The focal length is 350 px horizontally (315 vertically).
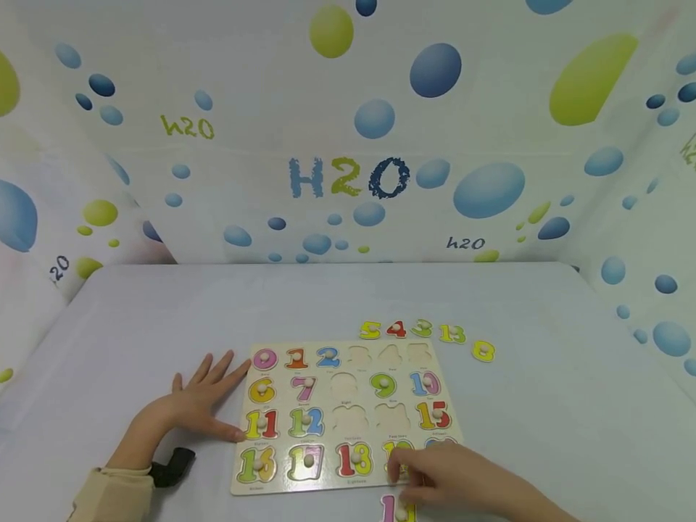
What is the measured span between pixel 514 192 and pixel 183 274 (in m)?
0.654

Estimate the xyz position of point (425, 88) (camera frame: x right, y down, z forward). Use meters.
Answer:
(0.105, -0.259, 0.473)

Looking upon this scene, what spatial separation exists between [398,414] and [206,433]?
0.825ft

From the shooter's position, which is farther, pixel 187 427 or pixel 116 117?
pixel 116 117

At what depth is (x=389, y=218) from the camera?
2.153 ft

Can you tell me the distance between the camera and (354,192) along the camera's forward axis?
601mm

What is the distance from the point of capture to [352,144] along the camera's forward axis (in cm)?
61.7

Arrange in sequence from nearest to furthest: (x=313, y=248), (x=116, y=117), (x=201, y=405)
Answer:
1. (x=201, y=405)
2. (x=116, y=117)
3. (x=313, y=248)

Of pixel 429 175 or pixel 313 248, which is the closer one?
pixel 429 175

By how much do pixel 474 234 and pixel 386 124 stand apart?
338 mm

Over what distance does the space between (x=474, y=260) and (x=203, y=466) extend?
0.645 meters

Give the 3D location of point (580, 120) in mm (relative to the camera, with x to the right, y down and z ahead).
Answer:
(352, -236, 534)

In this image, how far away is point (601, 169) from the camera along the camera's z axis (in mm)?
659

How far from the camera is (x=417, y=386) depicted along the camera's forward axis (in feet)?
1.716

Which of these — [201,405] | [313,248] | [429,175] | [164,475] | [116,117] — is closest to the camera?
[164,475]

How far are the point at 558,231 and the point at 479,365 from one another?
41.6 centimetres

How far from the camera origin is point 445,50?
443mm

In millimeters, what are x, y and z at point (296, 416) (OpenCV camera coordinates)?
(-71, 236, 473)

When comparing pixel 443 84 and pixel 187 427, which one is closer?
pixel 187 427

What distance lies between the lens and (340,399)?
0.498 metres

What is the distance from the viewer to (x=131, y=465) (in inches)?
14.09

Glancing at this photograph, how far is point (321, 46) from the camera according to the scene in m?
0.423

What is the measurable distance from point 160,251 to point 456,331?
613 mm
